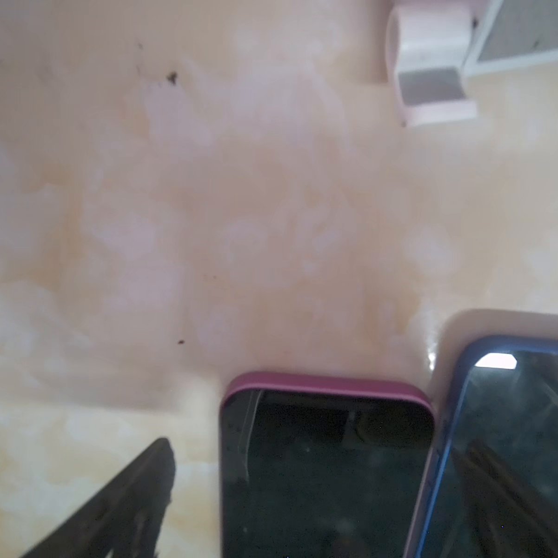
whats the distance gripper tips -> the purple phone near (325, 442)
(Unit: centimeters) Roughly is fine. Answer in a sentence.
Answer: Distance from the claw tips to the purple phone near (325, 442) is estimated at 2 cm.
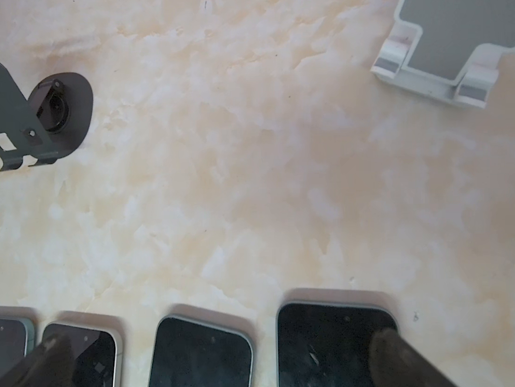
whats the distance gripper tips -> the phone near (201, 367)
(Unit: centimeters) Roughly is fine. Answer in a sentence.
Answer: Distance from the claw tips to the phone near (201, 367) is estimated at 14 cm.
